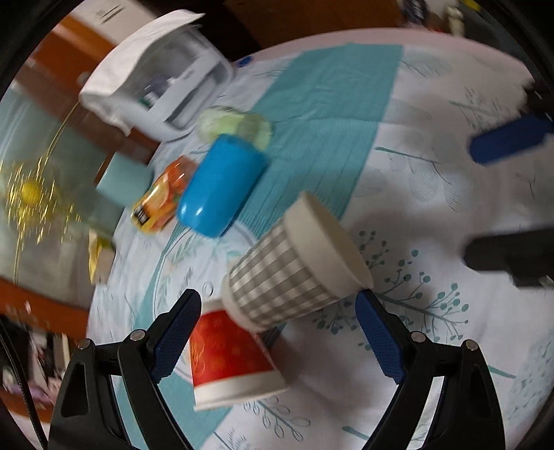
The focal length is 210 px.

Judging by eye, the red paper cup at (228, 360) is 111mm from the camera.
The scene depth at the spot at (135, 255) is 354mm.
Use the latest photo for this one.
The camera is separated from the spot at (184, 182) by 248mm.
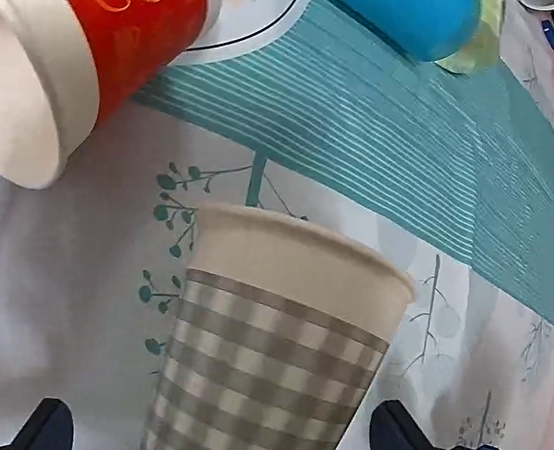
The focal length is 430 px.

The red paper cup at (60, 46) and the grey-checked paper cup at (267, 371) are 83mm apart.
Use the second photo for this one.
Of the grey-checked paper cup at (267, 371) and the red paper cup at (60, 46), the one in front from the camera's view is the red paper cup.
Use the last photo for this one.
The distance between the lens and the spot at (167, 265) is 144mm.
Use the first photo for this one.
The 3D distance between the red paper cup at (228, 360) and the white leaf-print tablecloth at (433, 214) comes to 175mm.
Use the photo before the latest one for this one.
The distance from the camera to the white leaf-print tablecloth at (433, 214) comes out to 130mm.
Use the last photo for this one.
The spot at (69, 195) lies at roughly 127mm from the camera.
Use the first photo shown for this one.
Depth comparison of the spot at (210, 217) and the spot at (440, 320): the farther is the spot at (210, 217).
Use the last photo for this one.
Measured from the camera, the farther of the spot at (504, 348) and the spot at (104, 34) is the spot at (504, 348).
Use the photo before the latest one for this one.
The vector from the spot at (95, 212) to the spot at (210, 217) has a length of 561mm.
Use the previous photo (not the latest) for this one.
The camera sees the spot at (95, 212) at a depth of 474mm.
